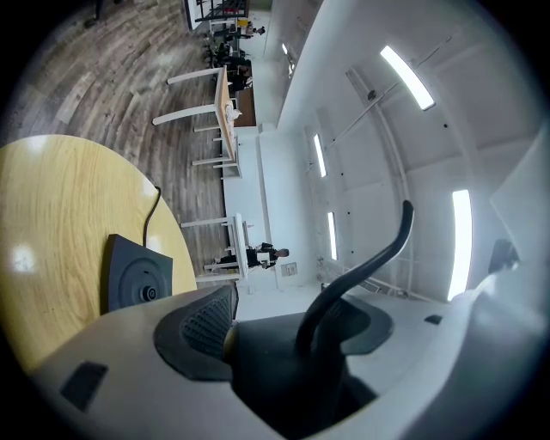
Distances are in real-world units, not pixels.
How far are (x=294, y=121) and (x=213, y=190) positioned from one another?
3962mm

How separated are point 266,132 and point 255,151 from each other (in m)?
1.025

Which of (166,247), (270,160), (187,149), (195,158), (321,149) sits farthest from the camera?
(270,160)

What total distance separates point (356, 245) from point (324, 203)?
1.792 m

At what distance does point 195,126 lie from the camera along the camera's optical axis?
2177 millimetres

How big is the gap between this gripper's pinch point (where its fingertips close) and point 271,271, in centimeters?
477.2

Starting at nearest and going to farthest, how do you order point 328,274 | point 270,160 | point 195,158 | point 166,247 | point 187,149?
1. point 166,247
2. point 187,149
3. point 195,158
4. point 328,274
5. point 270,160

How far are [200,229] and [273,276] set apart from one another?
319.3cm

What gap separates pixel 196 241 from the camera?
2070 millimetres

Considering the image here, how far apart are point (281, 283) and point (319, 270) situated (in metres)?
1.559

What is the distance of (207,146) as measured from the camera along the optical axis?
3103 millimetres

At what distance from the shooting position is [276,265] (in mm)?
4562

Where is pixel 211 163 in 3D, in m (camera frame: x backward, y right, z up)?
(-3.490, -1.952, 1.709)

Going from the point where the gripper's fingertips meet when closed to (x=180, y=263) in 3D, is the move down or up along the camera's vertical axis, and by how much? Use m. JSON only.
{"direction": "down", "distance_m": 0.092}

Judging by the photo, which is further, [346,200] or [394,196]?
[346,200]

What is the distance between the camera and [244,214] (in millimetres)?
4563

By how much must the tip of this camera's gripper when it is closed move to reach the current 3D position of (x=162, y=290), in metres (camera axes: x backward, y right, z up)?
(-0.103, -0.261, -0.102)

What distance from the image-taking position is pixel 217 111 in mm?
1070

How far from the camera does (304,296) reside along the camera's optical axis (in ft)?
12.764

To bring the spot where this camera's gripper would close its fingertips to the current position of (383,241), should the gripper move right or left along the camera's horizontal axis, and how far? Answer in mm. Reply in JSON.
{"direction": "right", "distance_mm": 2381}

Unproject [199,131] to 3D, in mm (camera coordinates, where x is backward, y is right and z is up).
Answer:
(-2440, -1807, 2084)

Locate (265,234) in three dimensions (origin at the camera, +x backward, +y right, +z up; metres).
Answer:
(-4.636, -0.389, -0.498)

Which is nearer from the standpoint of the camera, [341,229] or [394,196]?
[394,196]

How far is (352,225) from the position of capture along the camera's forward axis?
334.6 cm

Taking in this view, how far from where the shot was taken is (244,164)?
4.681 meters

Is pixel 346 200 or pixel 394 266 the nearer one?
pixel 394 266

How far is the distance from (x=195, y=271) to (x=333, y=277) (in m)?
3.867
